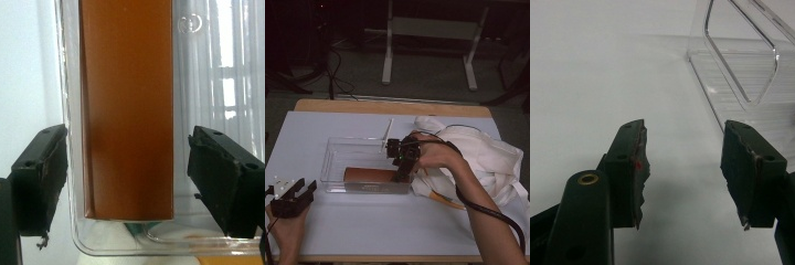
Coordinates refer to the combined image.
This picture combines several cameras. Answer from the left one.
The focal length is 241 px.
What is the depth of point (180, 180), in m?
0.187
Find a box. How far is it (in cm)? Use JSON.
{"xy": [127, 110], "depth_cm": 12.1}
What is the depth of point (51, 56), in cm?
19.0
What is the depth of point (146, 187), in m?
0.124
